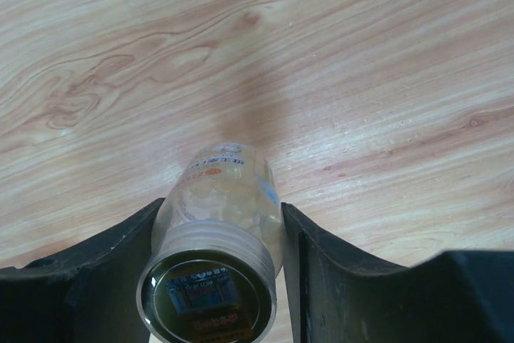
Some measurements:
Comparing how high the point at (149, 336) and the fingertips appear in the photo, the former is lower.
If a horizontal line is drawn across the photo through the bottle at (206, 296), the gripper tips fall above it.
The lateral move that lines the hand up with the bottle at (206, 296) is 0.1 in to the left.
